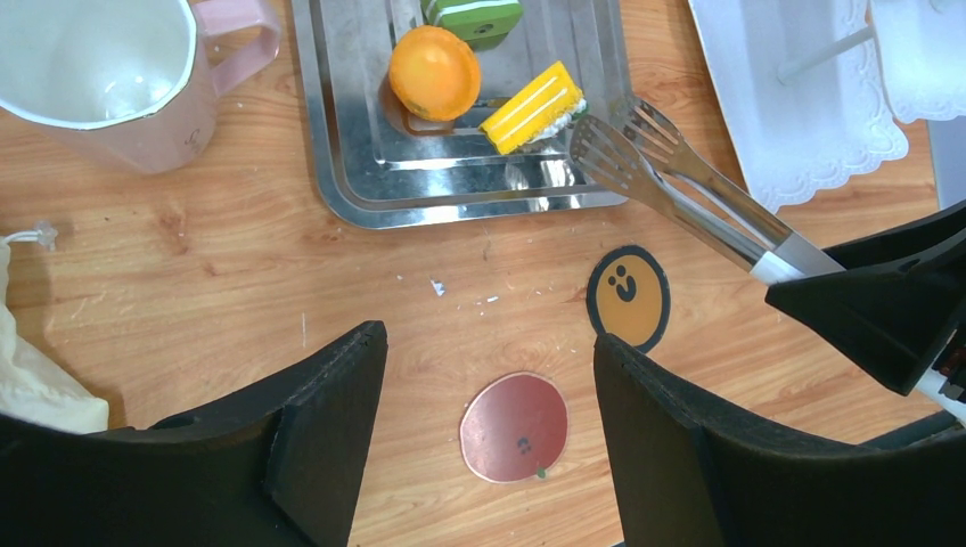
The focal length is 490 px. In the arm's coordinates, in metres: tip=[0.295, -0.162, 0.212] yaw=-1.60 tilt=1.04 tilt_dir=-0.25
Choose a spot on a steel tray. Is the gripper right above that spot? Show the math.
Steel tray: pixel (400, 179)
Going straight down, the gripper lands at: (387, 338)
Gap right in the picture ≈ 0.003 m
Gap up in the picture ≈ 0.110 m
Picture right, in the arm's axes = (cos(yaw), sin(yaw)) = (cos(-1.60), sin(-1.60)) = (-0.029, -1.000)
Picture up, in the arm's axes = (-sin(yaw), cos(yaw)) = (1.000, -0.029)
Move = gap right × picture right + gap up × picture up = 0.003 × (-0.029, -1.000) + 0.110 × (1.000, -0.029) = (0.110, -0.006) m
Target = tip + move = (0.295, -0.162) + (0.110, -0.006) = (0.405, -0.168) m
Distance to move = √(0.110² + (-0.006)²) = 0.110 m
Lined up (within 0.02 m)? 0.110 ≥ 0.02, so no
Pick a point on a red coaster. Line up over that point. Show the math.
Red coaster: pixel (514, 421)
Going straight down, the gripper lands at: (387, 338)
Gap right in the picture ≈ 0.097 m
Gap up in the picture ≈ -0.058 m
Picture right, in the arm's axes = (cos(yaw), sin(yaw)) = (cos(-1.60), sin(-1.60)) = (-0.029, -1.000)
Picture up, in the arm's axes = (-sin(yaw), cos(yaw)) = (1.000, -0.029)
Move = gap right × picture right + gap up × picture up = 0.097 × (-0.029, -1.000) + (-0.058) × (1.000, -0.029) = (-0.061, -0.095) m
Target = tip + move = (0.295, -0.162) + (-0.061, -0.095) = (0.234, -0.257) m
Distance to move = √((-0.061)² + (-0.095)²) = 0.113 m
Lined up before moving (within 0.02 m)? 0.113 ≥ 0.02, so no
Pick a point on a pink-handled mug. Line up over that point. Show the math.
Pink-handled mug: pixel (108, 79)
Going straight down, the gripper lands at: (387, 338)
Gap right in the picture ≈ -0.166 m
Gap up in the picture ≈ 0.140 m
Picture right, in the arm's axes = (cos(yaw), sin(yaw)) = (cos(-1.60), sin(-1.60)) = (-0.029, -1.000)
Picture up, in the arm's axes = (-sin(yaw), cos(yaw)) = (1.000, -0.029)
Move = gap right × picture right + gap up × picture up = -0.166 × (-0.029, -1.000) + 0.140 × (1.000, -0.029) = (0.145, 0.162) m
Target = tip + move = (0.295, -0.162) + (0.145, 0.162) = (0.440, 0.000) m
Distance to move = √(0.145² + 0.162²) = 0.217 m
Lined up before moving (within 0.02 m)? 0.217 ≥ 0.02, so no
